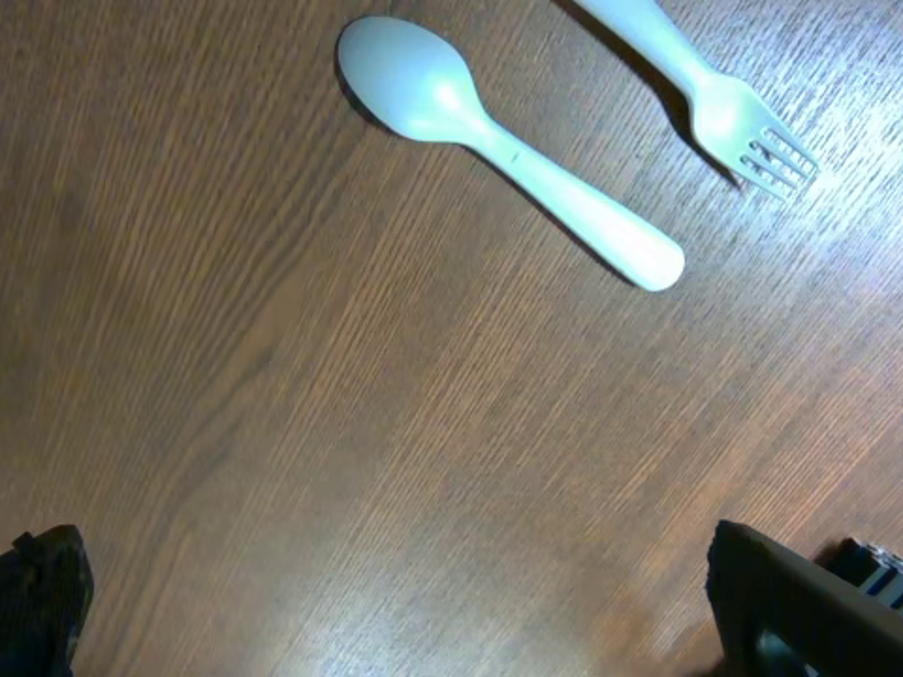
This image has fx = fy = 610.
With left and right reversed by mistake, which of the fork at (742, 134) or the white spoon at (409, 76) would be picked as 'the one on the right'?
The white spoon.
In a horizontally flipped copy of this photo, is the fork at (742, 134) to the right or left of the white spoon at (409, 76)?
Left.
